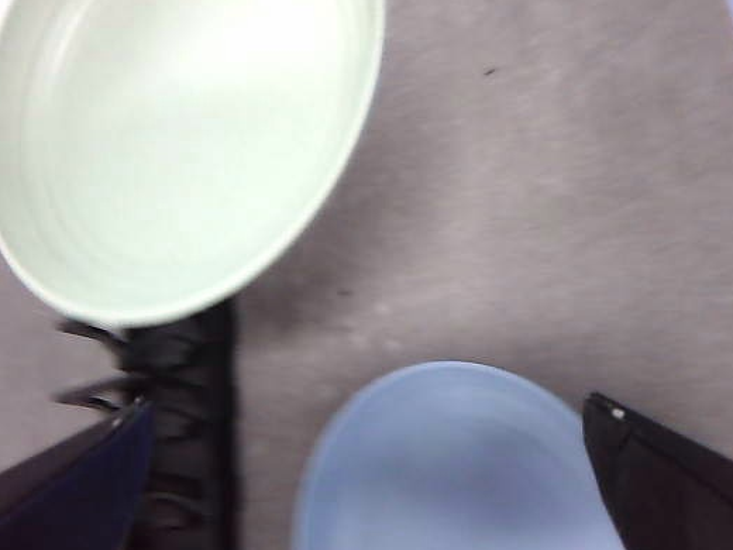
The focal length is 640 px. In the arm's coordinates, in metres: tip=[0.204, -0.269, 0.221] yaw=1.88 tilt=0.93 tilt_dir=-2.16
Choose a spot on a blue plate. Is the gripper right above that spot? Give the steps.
Blue plate: pixel (472, 501)
Spot straight below the gripper: (671, 462)
Offset right in the picture ≈ -0.097 m
Offset up in the picture ≈ -0.016 m
Picture right, in the arm's axes = (cos(yaw), sin(yaw)) = (cos(1.88), sin(1.88)) = (-0.304, 0.953)
Picture up, in the arm's axes = (-sin(yaw), cos(yaw)) = (-0.953, -0.304)
Move = offset right * picture right + offset up * picture up = -0.097 * (-0.304, 0.953) + (-0.016) * (-0.953, -0.304) = (0.045, -0.088) m
Target = tip + move = (0.204, -0.269) + (0.045, -0.088) = (0.249, -0.357) m
Length of the move = sqrt(0.045^2 + (-0.088)^2) = 0.099 m
Lined up (within 0.02 m)? 0.099 >= 0.02, so no
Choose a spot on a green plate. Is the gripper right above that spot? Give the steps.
Green plate: pixel (178, 119)
Spot straight below the gripper: (671, 462)
Offset right in the picture ≈ -0.157 m
Offset up in the picture ≈ 0.159 m
Picture right, in the arm's axes = (cos(yaw), sin(yaw)) = (cos(1.88), sin(1.88)) = (-0.304, 0.953)
Picture up, in the arm's axes = (-sin(yaw), cos(yaw)) = (-0.953, -0.304)
Move = offset right * picture right + offset up * picture up = -0.157 * (-0.304, 0.953) + 0.159 * (-0.953, -0.304) = (-0.104, -0.198) m
Target = tip + move = (0.204, -0.269) + (-0.104, -0.198) = (0.100, -0.467) m
Length of the move = sqrt((-0.104)^2 + (-0.198)^2) = 0.224 m
Lined up (within 0.02 m)? 0.224 >= 0.02, so no
